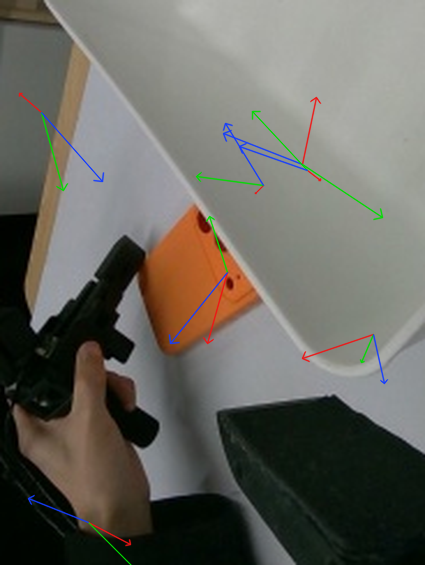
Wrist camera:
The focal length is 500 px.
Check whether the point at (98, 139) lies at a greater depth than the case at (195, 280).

Yes.

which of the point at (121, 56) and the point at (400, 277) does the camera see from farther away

The point at (121, 56).

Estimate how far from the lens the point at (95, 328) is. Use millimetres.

~351 mm.

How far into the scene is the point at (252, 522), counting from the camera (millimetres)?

~353 mm.

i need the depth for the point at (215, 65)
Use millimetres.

~263 mm.

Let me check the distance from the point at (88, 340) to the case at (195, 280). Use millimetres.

~84 mm.

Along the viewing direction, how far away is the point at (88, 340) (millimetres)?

~348 mm.

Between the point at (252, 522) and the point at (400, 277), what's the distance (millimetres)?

~235 mm.

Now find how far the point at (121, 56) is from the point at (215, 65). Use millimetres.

~56 mm.

